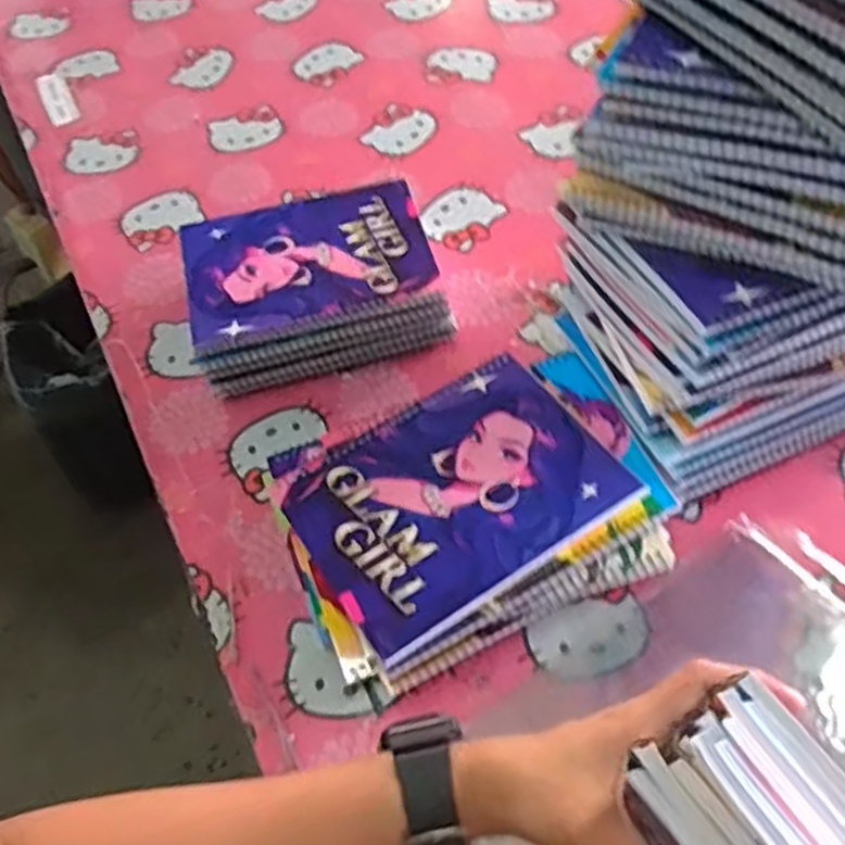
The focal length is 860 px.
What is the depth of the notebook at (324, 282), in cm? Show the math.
Endpoints: (187, 300), (427, 237)
Physical size: about 20.1 cm
Size in the image = sqrt((427 - 187)^2 + (300 - 237)^2) = 248 px
Depth = focal length * physical size / size in the image = 860 * 20.1 / 248 = 69.7 cm
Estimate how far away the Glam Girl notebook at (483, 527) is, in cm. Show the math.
Endpoints: (331, 590), (576, 419)
Physical size: about 19.3 cm
Size in the image = sqrt((576 - 331)^2 + (590 - 419)^2) = 299 px
Depth = focal length * physical size / size in the image = 860 * 19.3 / 299 = 55.5 cm
